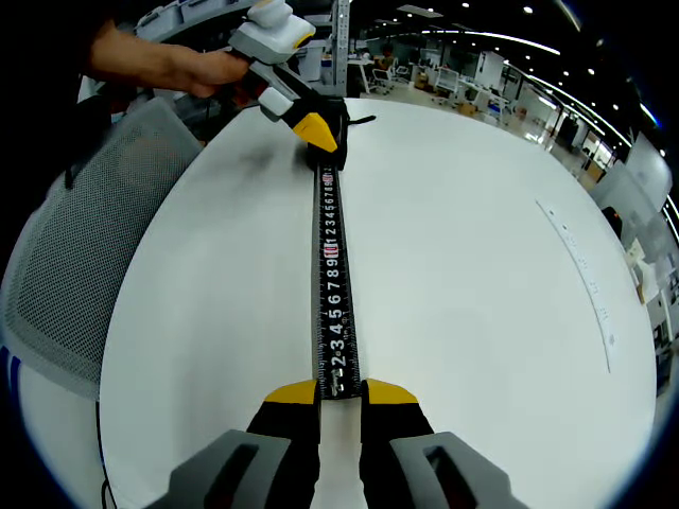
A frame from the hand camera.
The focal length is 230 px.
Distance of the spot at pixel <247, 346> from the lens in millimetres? 136 millimetres
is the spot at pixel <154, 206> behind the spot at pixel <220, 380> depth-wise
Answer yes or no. yes
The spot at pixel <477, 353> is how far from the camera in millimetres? 137 millimetres
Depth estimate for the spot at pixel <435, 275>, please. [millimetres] 172 millimetres
